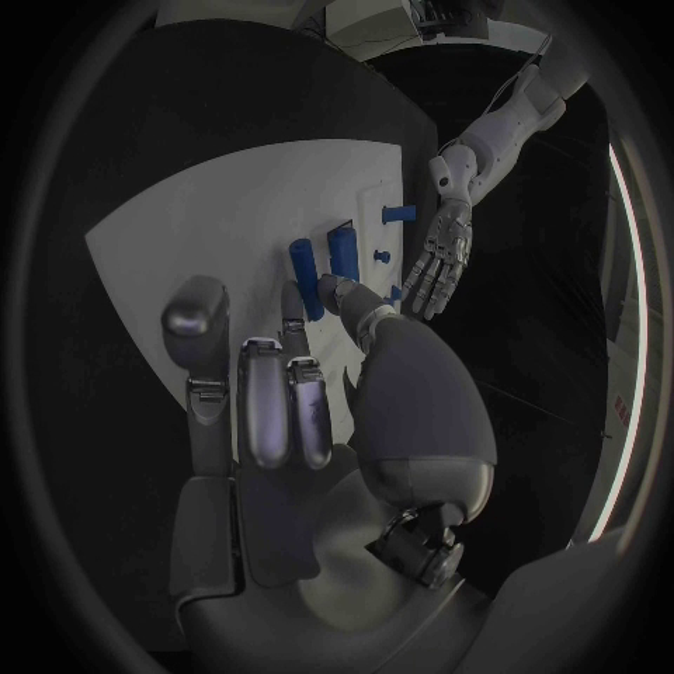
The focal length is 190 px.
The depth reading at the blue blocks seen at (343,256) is 0.169 m.
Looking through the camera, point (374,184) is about 0.229 m away.
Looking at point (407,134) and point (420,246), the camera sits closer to point (407,134).
